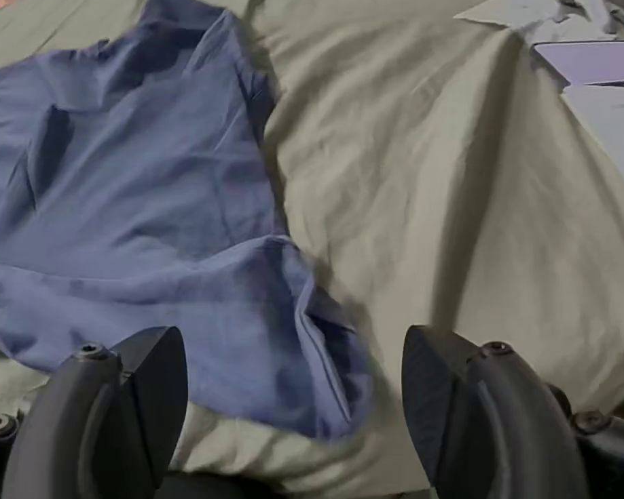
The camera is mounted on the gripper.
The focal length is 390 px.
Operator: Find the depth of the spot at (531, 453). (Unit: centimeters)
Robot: 5.9 cm or so.
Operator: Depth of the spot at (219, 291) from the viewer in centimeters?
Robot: I'd say 17.2 cm.
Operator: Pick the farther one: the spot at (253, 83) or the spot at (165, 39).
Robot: The spot at (165, 39) is deeper.
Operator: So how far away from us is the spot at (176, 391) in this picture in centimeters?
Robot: The camera is 10.3 cm from the spot at (176, 391).
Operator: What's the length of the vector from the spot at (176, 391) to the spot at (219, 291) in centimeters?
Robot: About 7.3 cm, straight-line.
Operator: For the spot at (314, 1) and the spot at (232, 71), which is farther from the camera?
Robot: Farther: the spot at (314, 1)
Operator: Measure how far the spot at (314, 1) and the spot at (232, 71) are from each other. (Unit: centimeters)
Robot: Best guess: 21.8 cm.
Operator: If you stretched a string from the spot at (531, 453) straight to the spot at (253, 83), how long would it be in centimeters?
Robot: Around 27.4 cm, point to point.
